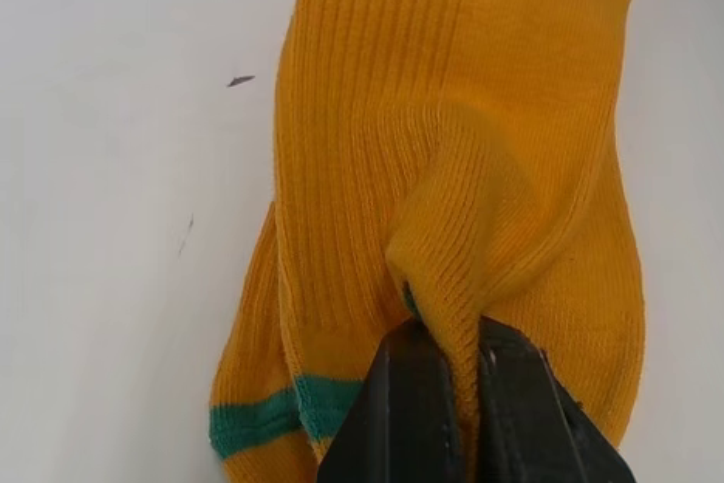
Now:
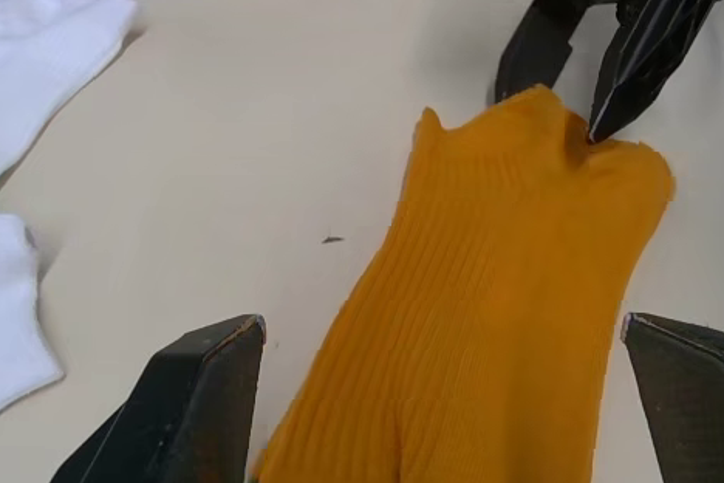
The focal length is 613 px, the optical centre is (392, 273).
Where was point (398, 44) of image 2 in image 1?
out of view
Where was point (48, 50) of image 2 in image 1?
out of view
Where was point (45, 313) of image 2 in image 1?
out of view
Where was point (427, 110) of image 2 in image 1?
out of view
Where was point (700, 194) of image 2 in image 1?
out of view
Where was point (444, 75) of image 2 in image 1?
out of view
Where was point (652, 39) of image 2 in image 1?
out of view
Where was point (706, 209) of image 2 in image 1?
out of view
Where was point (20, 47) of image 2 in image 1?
out of view
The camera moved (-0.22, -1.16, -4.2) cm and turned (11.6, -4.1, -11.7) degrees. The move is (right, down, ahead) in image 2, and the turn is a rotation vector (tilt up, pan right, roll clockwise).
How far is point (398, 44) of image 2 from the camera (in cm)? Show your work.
In image 1: out of view, so can't triangulate
Depth by eye ≈ 29.9 cm
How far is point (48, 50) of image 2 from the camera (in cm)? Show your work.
In image 1: out of view, so can't triangulate
Depth by eye ≈ 29.4 cm
